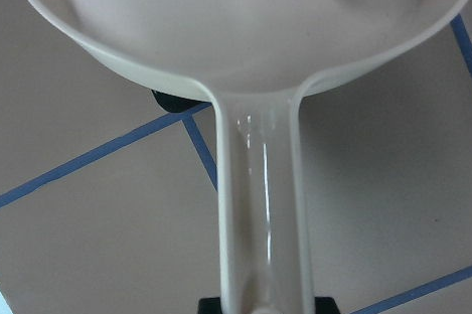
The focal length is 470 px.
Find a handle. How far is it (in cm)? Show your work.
Position in the image: (266, 278)
Edges: (221, 251), (307, 245)
Size in pixels = √((307 − 221)² + (251 − 245)²) = 86 px
Real size ≈ 2.7 cm
Depth = focal length × real size ÷ size in pixels = 470 × 2.7 ÷ 86 = 14.8 cm
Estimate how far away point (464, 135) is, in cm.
39.6
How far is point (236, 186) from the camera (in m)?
0.16
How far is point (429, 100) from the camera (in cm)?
39.3
